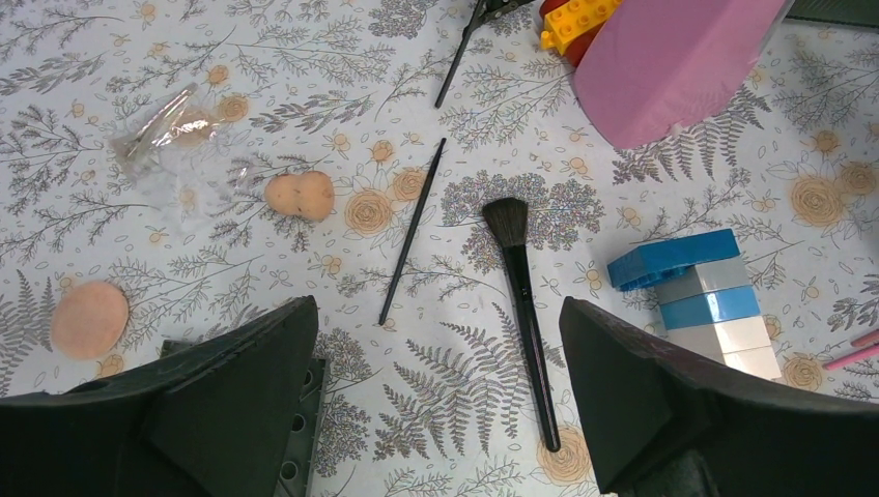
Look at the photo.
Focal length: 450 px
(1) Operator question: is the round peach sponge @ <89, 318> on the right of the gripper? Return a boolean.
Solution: false
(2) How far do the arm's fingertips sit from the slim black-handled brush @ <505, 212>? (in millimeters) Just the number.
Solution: 211
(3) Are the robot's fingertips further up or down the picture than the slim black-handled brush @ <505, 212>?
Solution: down
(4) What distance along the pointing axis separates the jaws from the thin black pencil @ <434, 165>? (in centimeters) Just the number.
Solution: 21.5
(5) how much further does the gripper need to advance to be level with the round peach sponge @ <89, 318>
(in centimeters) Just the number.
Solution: 10.2
